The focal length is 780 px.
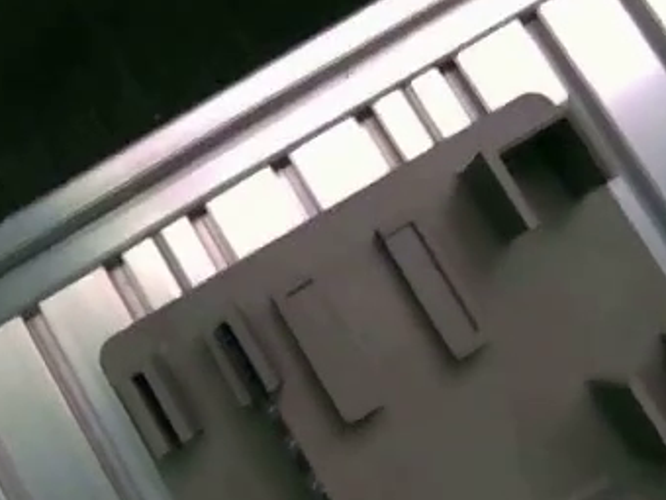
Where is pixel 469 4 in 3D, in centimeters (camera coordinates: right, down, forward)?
(5.6, -10.1, 32.3)

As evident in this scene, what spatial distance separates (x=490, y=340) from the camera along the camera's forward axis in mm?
305

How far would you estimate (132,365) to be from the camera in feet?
0.92

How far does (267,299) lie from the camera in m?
0.30

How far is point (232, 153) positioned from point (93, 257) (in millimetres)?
70

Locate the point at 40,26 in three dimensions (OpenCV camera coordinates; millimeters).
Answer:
(-428, -326, 1101)

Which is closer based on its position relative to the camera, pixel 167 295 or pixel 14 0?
pixel 167 295

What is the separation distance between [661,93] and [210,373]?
0.701ft

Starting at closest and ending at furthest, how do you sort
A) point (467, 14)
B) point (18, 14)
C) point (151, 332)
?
point (151, 332), point (467, 14), point (18, 14)

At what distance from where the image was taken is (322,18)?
1.11m

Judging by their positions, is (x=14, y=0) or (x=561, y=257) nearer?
(x=561, y=257)

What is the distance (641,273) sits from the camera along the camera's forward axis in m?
0.31

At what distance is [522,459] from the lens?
30.3 cm

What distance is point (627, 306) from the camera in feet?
1.01

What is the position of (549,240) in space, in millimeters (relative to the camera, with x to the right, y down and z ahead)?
(85, -4, 310)

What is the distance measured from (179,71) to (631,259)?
35.29 inches

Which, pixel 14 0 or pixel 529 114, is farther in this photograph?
pixel 14 0

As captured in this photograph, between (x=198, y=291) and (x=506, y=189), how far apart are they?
0.12 meters

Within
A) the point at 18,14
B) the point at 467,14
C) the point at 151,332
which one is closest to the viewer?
the point at 151,332

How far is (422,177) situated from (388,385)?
0.08 m

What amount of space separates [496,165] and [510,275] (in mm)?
54

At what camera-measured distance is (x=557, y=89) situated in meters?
0.32

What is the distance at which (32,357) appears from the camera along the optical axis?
0.996 feet
